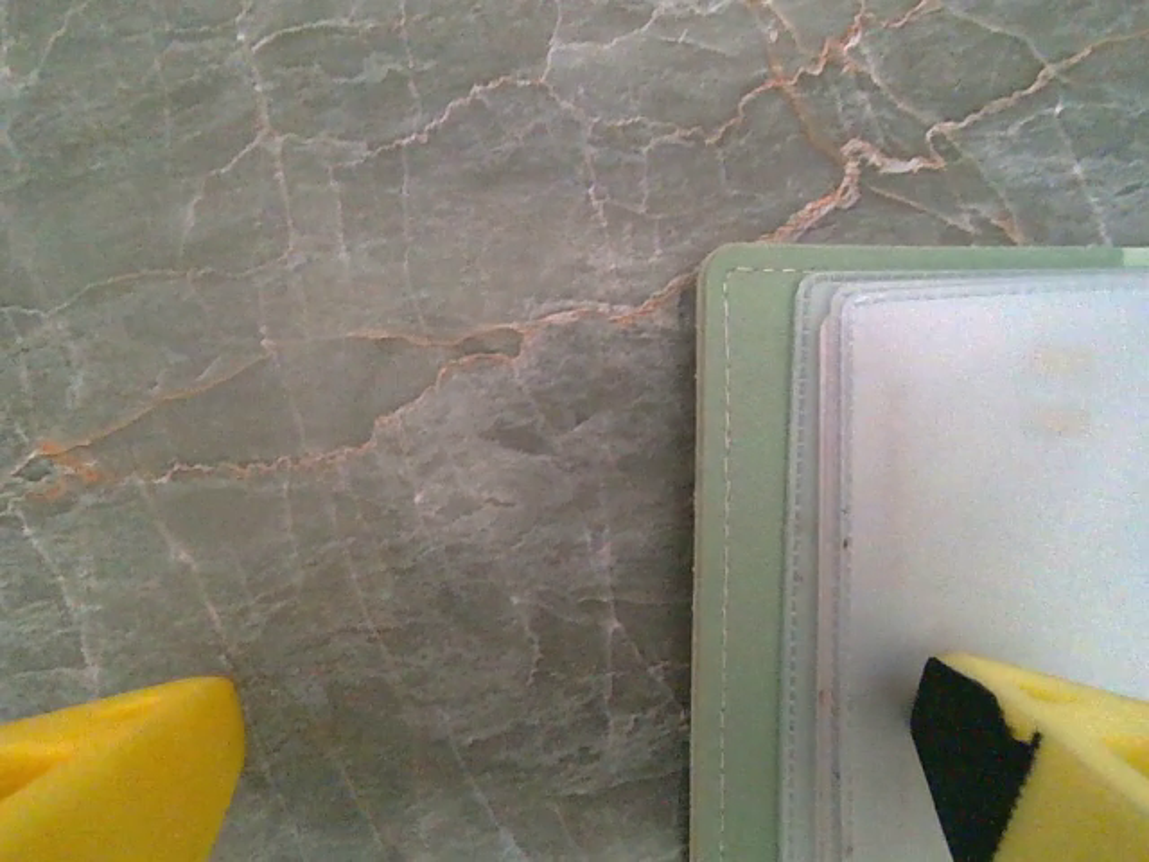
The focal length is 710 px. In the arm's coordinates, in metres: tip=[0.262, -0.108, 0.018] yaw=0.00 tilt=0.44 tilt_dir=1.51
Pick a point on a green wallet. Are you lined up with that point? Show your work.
Green wallet: pixel (744, 791)
Spot straight below the gripper: (573, 668)
Offset right in the picture ≈ 0.025 m
Offset up in the picture ≈ -0.019 m
Picture right, in the arm's axes = (cos(yaw), sin(yaw)) = (cos(0.00), sin(0.00)) = (1.000, 0.000)
Picture up, in the arm's axes = (-sin(yaw), cos(yaw)) = (0.000, 1.000)
Move = offset right · picture right + offset up · picture up = 0.025 · (1.000, 0.000) + (-0.019) · (0.000, 1.000) = (0.025, -0.019) m
Target = tip + move = (0.262, -0.108) + (0.025, -0.019) = (0.287, -0.127) m
Length of the move = √(0.025² + (-0.019)²) = 0.031 m
Lined up (within 0.02 m)? 0.031 ≥ 0.02, so no
